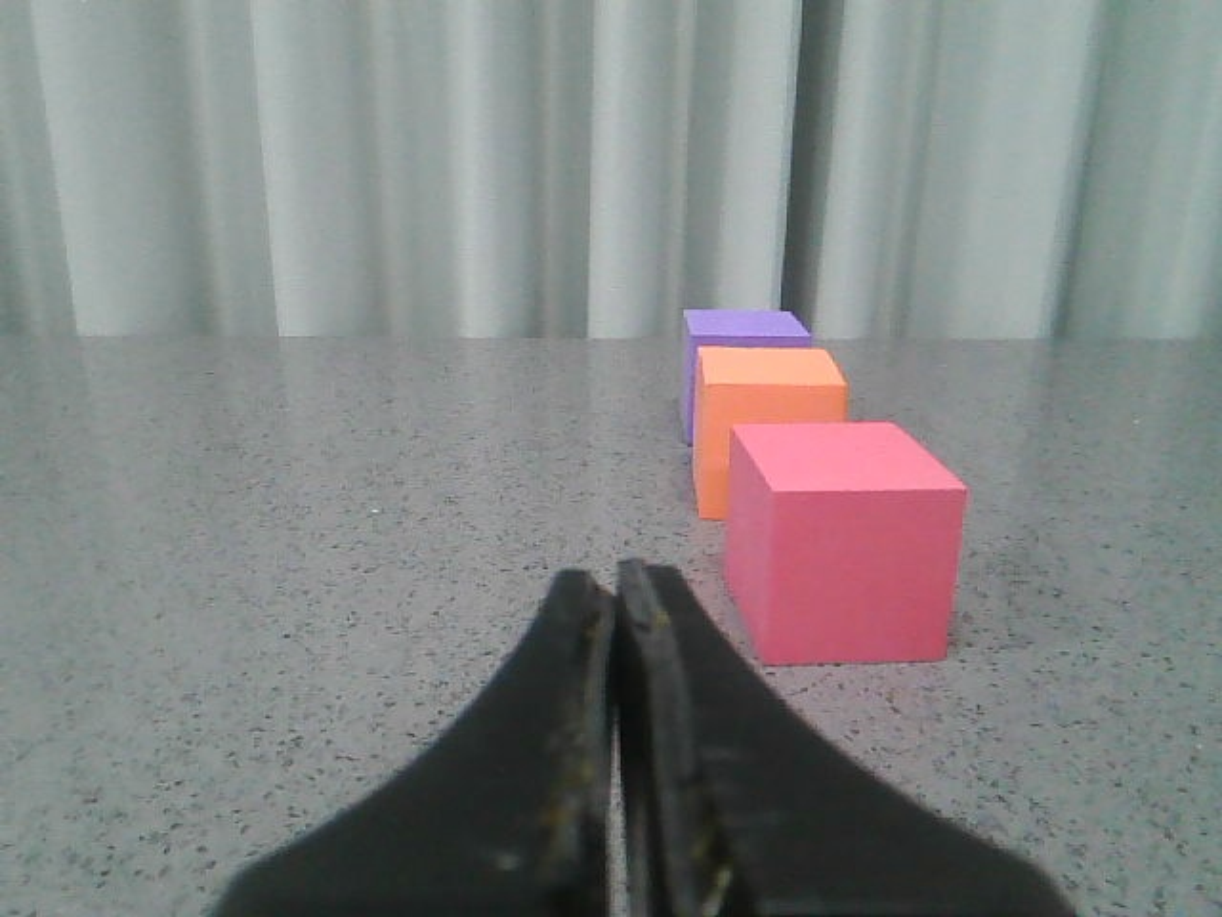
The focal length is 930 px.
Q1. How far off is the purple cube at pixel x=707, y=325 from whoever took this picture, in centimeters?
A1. Roughly 49.1 centimeters.

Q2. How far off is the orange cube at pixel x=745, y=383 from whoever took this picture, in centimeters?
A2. Roughly 38.6 centimeters.

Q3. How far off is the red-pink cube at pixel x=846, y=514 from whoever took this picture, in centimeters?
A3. Roughly 28.5 centimeters.

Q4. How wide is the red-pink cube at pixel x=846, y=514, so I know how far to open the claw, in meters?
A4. Roughly 0.080 meters.

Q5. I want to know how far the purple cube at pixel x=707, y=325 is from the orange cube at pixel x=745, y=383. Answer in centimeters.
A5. Roughly 11.0 centimeters.

